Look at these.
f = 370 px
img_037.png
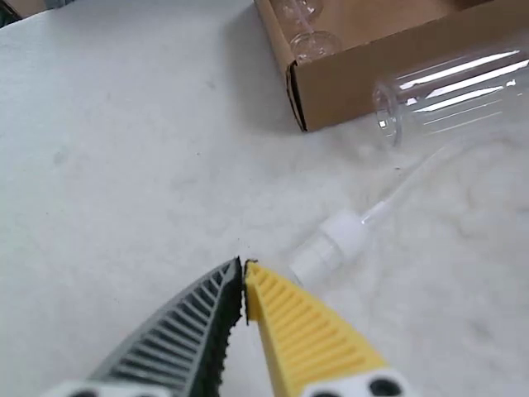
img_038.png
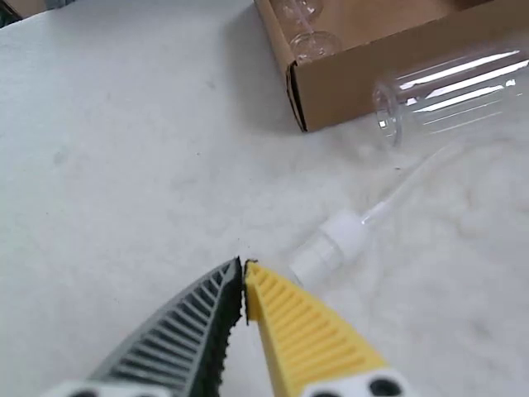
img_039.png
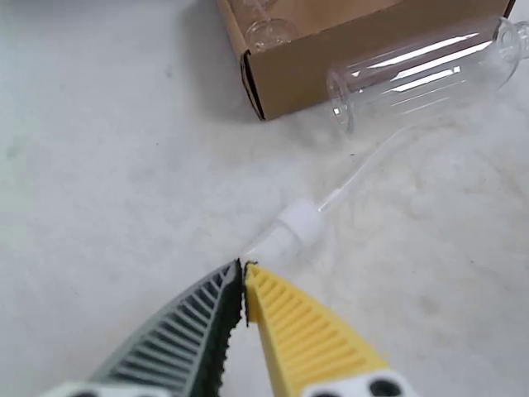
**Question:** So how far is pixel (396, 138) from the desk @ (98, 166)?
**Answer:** 18.9 cm

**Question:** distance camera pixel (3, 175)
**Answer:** 26.1 cm

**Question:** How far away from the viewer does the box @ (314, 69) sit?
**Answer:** 21.3 cm

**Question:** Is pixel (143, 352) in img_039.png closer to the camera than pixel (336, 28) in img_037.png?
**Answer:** yes

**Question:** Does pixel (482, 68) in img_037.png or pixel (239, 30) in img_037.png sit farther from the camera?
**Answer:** pixel (239, 30) in img_037.png

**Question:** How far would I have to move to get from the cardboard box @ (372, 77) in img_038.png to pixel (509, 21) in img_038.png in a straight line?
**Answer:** 7.5 cm

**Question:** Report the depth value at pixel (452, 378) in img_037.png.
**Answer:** 14.9 cm

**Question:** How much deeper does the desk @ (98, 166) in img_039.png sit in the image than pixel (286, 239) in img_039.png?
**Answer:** 5.7 cm

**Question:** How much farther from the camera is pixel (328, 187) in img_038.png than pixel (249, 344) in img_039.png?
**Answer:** 3.7 cm

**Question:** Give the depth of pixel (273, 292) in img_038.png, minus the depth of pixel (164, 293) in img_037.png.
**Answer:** -8.2 cm

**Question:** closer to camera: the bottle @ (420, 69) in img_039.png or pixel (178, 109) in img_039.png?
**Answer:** the bottle @ (420, 69) in img_039.png

